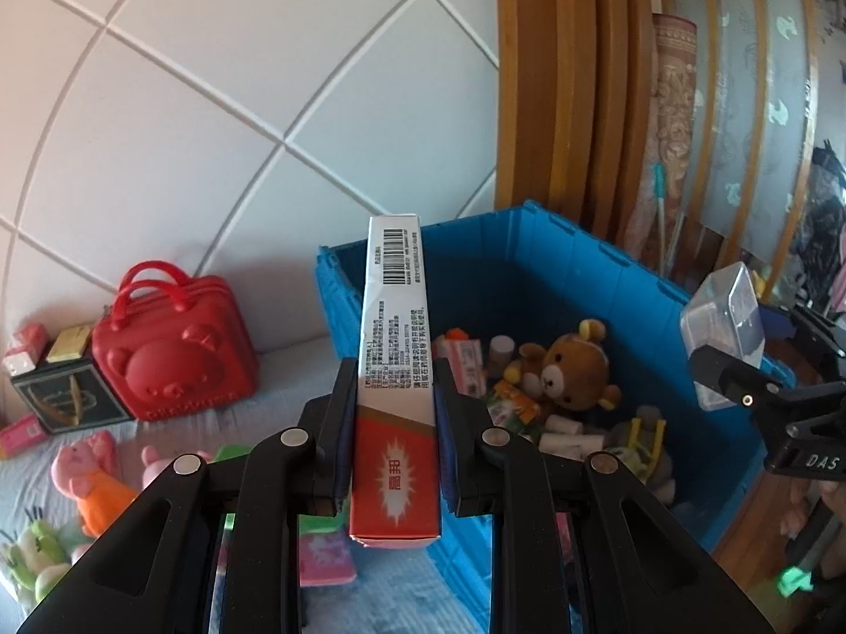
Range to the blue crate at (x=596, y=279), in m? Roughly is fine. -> 0.52 metres.
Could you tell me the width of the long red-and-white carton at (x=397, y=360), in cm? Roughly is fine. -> 2 centimetres.
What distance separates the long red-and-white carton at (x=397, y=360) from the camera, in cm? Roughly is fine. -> 11 centimetres.
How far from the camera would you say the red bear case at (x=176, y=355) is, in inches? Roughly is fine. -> 20 inches.
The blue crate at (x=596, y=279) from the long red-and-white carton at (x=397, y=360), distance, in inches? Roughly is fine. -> 20 inches.
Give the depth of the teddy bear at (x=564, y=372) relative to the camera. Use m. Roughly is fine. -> 0.49 metres.
